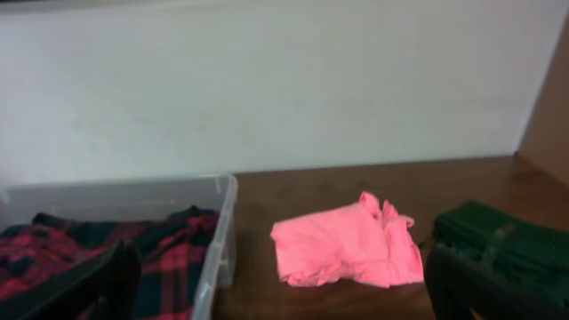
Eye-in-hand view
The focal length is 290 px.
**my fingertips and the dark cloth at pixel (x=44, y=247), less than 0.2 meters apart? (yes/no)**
no

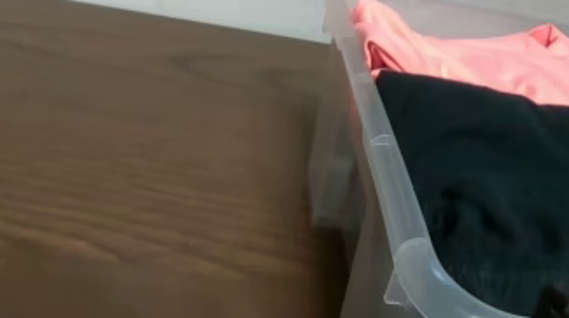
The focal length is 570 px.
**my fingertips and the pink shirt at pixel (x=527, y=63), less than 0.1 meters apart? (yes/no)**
no

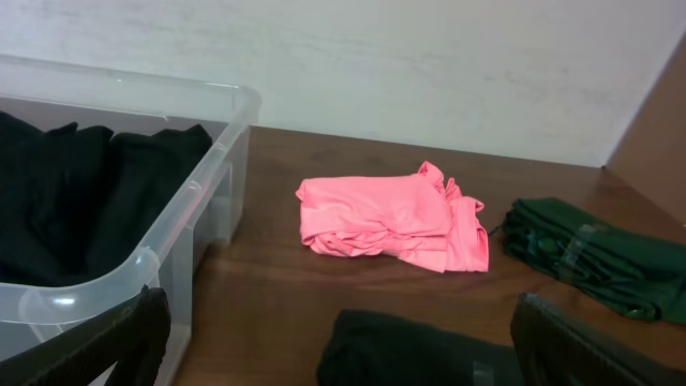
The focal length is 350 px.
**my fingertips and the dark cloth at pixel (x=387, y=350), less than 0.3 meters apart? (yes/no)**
yes

